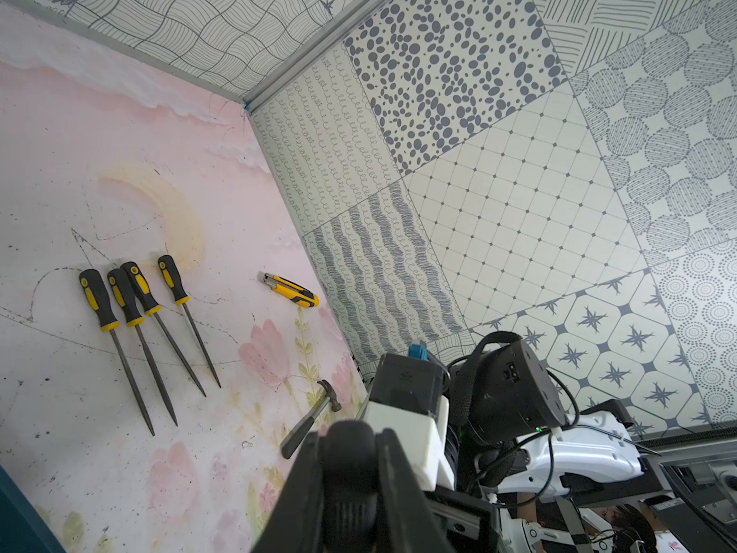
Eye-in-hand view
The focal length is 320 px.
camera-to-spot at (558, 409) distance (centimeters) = 23.2
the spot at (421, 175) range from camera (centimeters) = 70.1
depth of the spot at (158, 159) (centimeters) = 45.2
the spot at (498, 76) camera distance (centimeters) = 62.3
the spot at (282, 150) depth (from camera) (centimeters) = 79.9
